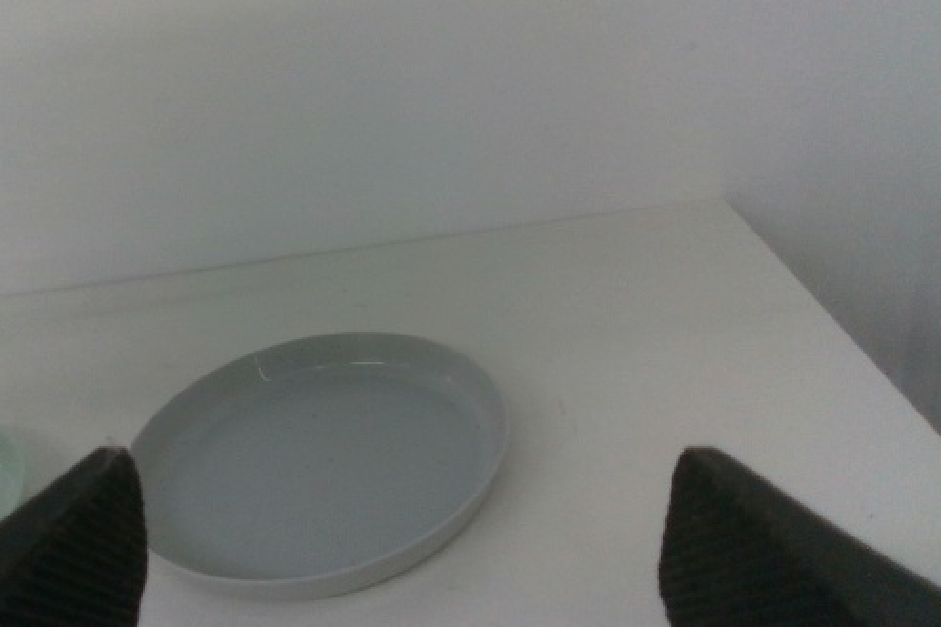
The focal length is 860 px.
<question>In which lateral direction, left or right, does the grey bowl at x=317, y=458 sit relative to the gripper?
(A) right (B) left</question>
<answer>(B) left</answer>
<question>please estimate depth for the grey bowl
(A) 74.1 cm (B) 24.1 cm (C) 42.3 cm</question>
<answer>(C) 42.3 cm</answer>
